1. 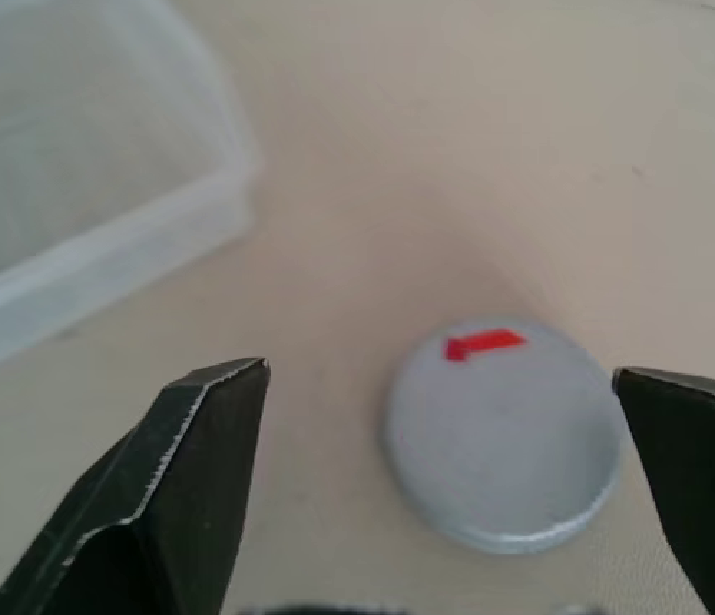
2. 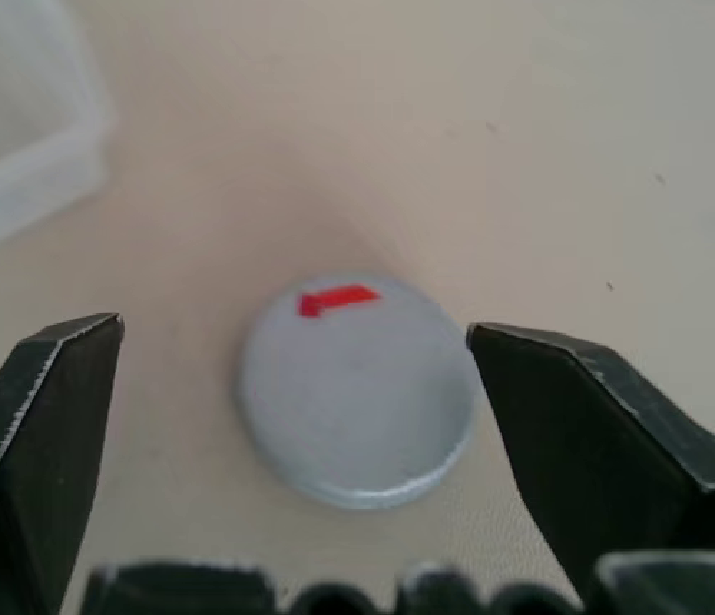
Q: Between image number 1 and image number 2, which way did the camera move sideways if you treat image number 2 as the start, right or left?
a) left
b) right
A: a) left
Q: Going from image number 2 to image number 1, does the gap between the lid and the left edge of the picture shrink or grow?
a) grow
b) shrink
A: a) grow
